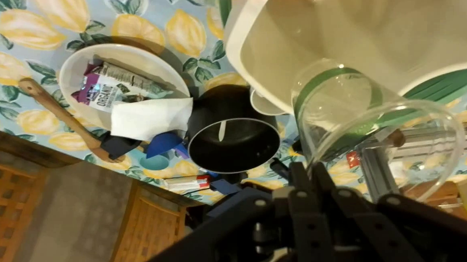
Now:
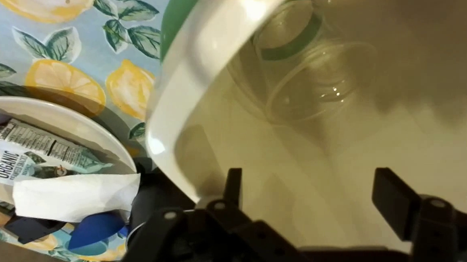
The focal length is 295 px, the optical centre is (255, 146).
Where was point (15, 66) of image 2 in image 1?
[105, 21]
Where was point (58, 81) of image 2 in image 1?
[133, 30]
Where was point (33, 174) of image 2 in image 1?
[122, 101]
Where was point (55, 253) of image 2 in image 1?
[130, 172]
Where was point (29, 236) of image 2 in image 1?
[116, 152]
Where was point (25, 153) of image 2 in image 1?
[116, 85]
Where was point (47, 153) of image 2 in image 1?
[131, 84]
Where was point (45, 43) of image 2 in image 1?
[124, 2]
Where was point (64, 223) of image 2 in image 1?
[140, 142]
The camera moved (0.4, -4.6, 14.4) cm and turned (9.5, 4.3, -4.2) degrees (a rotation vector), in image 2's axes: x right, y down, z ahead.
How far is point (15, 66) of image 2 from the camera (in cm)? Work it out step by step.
Same point in image 1: (105, 21)
Lens distortion: small
Without the rotation = (105, 21) rotated by (-9.5, -4.3, 4.2) degrees = (94, 61)
Shift in x = 94 − 15 = 79 px
Pixels from centre = 94 − 255 = -161 px
Depth = (focal length × move right − pixels from centre × move ahead) ÷ shift = (295 × 0.4 − (-161) × 14.4) ÷ 79 = (118 − (-2318.4)) ÷ 79 = 2436.4 ÷ 79 = 30.8 cm
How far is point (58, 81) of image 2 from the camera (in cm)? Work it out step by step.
Same point in image 1: (133, 30)
Lens distortion: small
Without the rotation = (133, 30) rotated by (-9.5, -4.3, 4.2) degrees = (120, 72)
Shift in x = 120 − 58 = 62 px
Pixels from centre = 120 − 255 = -135 px
Depth = (focal length × move right − pixels from centre × move ahead) ÷ shift = (295 × 0.4 − (-135) × 14.4) ÷ 62 = (118 − (-1944)) ÷ 62 = 2062 ÷ 62 = 33.3 cm
